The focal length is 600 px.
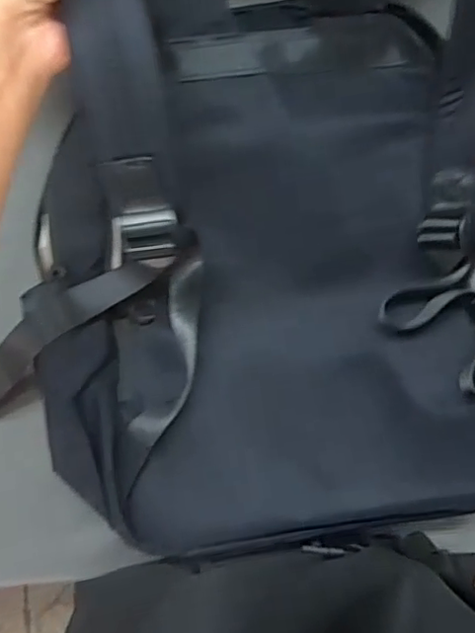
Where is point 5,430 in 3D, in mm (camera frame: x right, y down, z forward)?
(-176, 82, 465)

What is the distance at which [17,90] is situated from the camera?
27.0 cm

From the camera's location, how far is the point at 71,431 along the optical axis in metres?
0.383

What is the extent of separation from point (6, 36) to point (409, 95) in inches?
10.22

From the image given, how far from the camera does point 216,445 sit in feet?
1.237

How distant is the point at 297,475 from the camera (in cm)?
36.9

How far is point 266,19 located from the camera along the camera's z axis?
40.7cm

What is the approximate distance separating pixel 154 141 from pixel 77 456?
7.99 inches

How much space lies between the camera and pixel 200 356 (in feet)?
1.263

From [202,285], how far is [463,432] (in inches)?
7.47

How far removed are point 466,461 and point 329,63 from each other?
10.83 inches

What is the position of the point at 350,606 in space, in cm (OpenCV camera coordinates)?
(5.3, 13.5, 29.9)

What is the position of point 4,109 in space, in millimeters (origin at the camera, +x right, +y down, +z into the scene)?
(-106, -96, 265)

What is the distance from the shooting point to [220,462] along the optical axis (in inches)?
14.78

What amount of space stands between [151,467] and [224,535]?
59 millimetres

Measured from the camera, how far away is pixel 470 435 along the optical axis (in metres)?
0.384

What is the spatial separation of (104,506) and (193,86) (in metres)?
0.271

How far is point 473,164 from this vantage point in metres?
0.370
